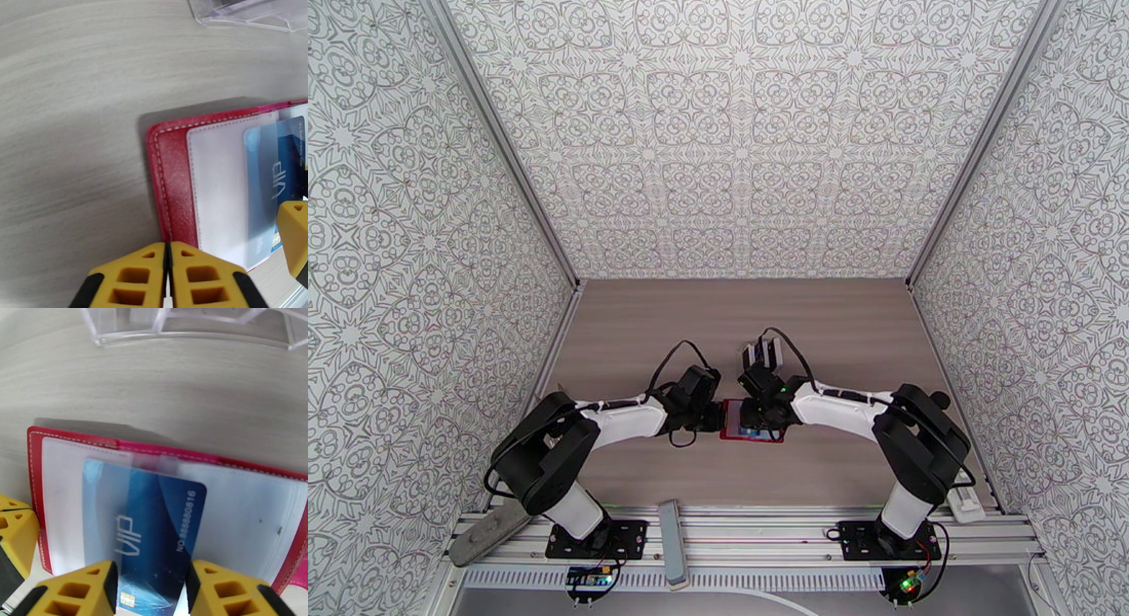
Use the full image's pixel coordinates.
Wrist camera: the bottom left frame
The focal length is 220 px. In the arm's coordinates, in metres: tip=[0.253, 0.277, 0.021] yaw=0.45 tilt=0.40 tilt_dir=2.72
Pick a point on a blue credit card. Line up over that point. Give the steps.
Blue credit card: at (156, 520)
Where the gripper would land: (160, 570)
Error right in the picture ≈ -0.002 m
Error up in the picture ≈ 0.026 m
Picture right, in the arm's axes = (cos(yaw), sin(yaw)) = (cos(0.45), sin(0.45)) = (0.900, 0.435)
Picture up, in the arm's axes = (-sin(yaw), cos(yaw)) = (-0.435, 0.900)
Move = error right × picture right + error up × picture up = -0.002 × (0.900, 0.435) + 0.026 × (-0.435, 0.900) = (-0.013, 0.023) m
Goal = tip + move = (0.253, 0.277) + (-0.013, 0.023) = (0.240, 0.300) m
Distance to move = √((-0.013)² + 0.023²) = 0.026 m
Lined up before moving (within 0.02 m)? 0.026 ≥ 0.02, so no
